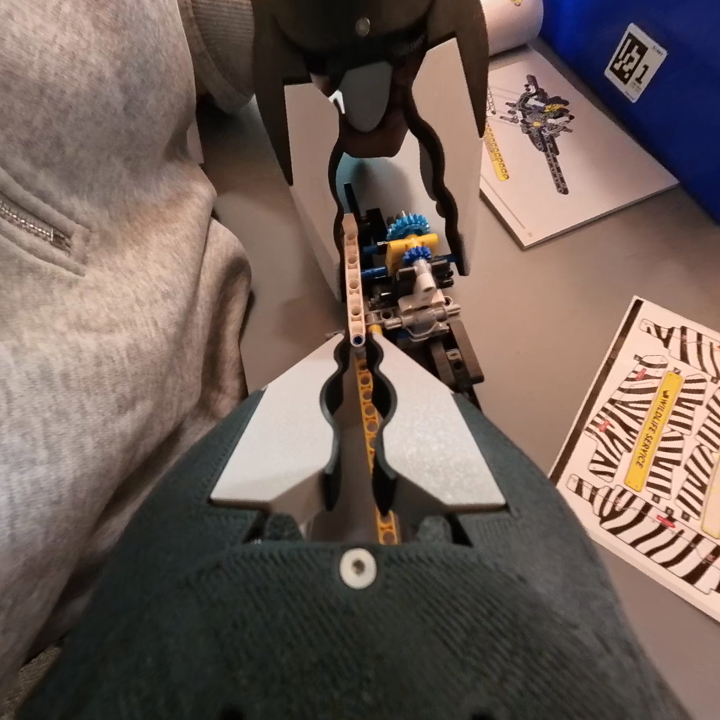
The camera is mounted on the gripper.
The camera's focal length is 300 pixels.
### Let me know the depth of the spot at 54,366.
The camera is 107 mm from the spot at 54,366.

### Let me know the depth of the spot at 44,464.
The camera is 95 mm from the spot at 44,464.

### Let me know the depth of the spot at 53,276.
The camera is 120 mm from the spot at 53,276.

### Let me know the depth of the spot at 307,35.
The camera is 131 mm from the spot at 307,35.

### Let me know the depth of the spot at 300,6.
The camera is 128 mm from the spot at 300,6.

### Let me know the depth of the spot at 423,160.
The camera is 191 mm from the spot at 423,160.

